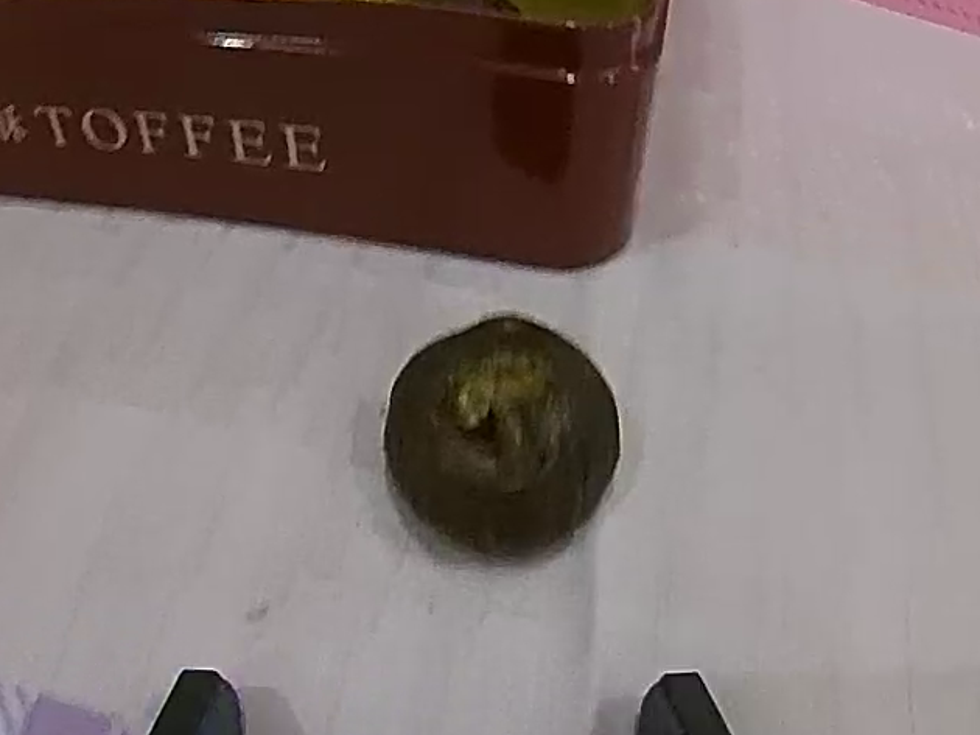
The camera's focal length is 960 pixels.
Can you estimate how far the golden tin tray at 67,66 is from the dark brown fruit at 500,424?
A) 22.7 cm
B) 2.3 cm
C) 4.9 cm
D) 10.5 cm
Answer:
D) 10.5 cm
Please check if the dark brown fruit at 500,424's width goes beyond 5 cm.
A) No
B) Yes
Answer:
A) No
Where along the depth axis is the dark brown fruit at 500,424, counting from the camera?
A) 34.3 cm
B) 7.8 cm
C) 21.0 cm
D) 12.8 cm
Answer:
D) 12.8 cm
